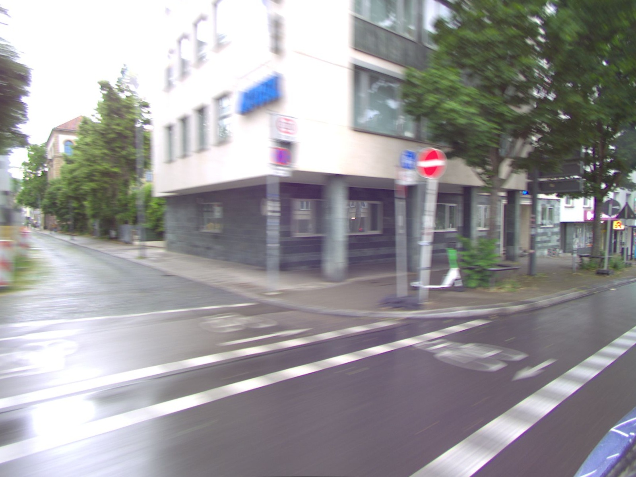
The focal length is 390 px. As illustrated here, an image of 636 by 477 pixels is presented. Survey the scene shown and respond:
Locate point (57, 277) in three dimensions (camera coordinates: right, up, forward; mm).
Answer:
(-7704, -1114, 11479)

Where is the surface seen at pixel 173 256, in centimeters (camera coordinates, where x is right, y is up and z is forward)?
(-695, -84, 1875)

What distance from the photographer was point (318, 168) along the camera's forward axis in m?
10.3

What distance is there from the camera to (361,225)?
16.2 meters

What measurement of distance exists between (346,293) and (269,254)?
201 inches

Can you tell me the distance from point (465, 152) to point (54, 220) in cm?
8755

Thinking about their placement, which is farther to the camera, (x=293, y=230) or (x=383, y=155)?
(x=293, y=230)

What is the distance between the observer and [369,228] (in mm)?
15874

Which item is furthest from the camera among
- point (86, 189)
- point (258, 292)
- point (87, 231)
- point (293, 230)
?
point (87, 231)

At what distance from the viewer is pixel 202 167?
47.4 ft

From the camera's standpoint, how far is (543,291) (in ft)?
33.3

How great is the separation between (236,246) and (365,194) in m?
5.48

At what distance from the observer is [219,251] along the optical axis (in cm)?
1722

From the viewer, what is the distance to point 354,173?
11.3 m

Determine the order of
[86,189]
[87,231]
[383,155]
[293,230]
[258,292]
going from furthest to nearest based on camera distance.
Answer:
[87,231] > [86,189] > [293,230] > [383,155] > [258,292]

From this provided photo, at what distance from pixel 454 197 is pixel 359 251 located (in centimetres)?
675

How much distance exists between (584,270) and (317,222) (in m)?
10.5

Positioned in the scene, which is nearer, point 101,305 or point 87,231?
point 101,305

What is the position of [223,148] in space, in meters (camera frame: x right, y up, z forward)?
(-3.15, 2.89, 13.01)

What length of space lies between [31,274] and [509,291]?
13.5 metres

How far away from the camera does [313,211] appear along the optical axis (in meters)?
14.2

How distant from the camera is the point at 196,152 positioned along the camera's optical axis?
14.9m
